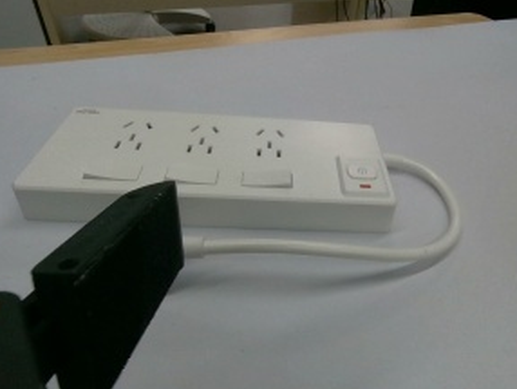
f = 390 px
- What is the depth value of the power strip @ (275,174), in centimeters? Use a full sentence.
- The camera is separated from the power strip @ (275,174) by 23.5 cm.
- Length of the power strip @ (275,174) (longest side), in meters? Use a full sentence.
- Tip to tip, the power strip @ (275,174) measures about 0.211 m.
